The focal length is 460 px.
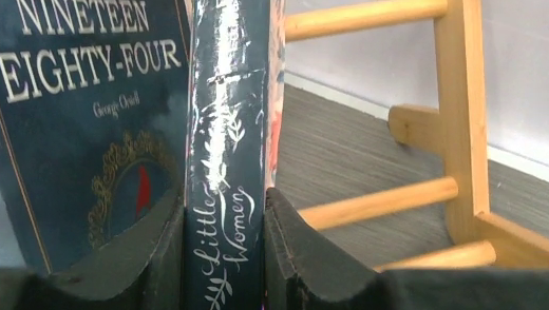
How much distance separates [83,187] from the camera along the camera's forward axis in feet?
0.457

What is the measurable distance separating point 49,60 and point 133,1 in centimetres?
6.3

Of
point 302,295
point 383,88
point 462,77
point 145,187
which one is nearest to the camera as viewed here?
point 302,295

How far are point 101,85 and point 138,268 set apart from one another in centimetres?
9.6

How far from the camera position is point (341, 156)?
14.29 inches

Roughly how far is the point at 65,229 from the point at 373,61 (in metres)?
0.304

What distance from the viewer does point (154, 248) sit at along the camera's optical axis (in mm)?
91

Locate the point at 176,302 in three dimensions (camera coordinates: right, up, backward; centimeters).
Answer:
(-2.4, -3.6, -11.2)

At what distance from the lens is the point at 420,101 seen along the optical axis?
1.263 ft

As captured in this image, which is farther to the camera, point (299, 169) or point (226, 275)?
point (299, 169)

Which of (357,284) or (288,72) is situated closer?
(357,284)

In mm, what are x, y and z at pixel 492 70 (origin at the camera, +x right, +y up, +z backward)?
(158, 62, -345)

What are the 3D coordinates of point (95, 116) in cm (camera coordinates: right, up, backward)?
(-6.1, 1.3, -15.0)

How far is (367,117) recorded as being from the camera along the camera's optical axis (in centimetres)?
38.6

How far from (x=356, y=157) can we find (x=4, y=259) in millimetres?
285

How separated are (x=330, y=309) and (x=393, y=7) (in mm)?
247

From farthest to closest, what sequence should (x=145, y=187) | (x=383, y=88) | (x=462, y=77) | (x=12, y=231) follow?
(x=383, y=88) > (x=462, y=77) > (x=145, y=187) > (x=12, y=231)

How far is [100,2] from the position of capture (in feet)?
0.533

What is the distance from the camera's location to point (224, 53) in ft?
0.394

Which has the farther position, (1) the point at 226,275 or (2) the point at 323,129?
(2) the point at 323,129

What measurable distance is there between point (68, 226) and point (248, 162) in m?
0.058

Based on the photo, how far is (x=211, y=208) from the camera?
0.117 metres

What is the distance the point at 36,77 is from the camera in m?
0.126
